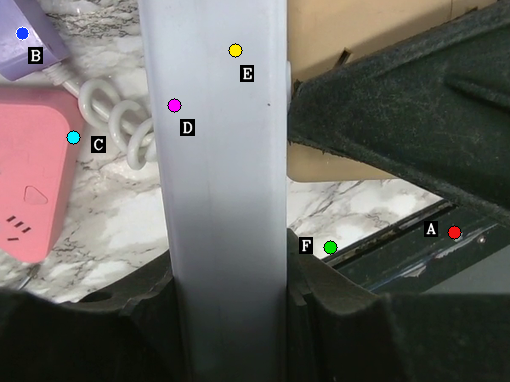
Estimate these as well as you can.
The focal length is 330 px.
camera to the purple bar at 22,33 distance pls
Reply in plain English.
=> The scene depth at the purple bar at 22,33 is 182 millimetres.
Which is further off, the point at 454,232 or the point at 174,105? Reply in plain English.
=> Comparing how far the point at 454,232 and the point at 174,105 are from the camera, the farther is the point at 454,232.
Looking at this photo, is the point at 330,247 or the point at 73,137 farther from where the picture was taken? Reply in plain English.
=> As for the point at 330,247 and the point at 73,137, the farther away is the point at 330,247.
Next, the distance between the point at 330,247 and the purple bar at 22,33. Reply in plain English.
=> The distance separating the point at 330,247 and the purple bar at 22,33 is roughly 336 millimetres.
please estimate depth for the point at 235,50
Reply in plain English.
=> The point at 235,50 is at a depth of 69 millimetres.
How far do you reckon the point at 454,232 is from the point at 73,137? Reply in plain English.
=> A straight line from the point at 454,232 to the point at 73,137 would be 465 millimetres long.
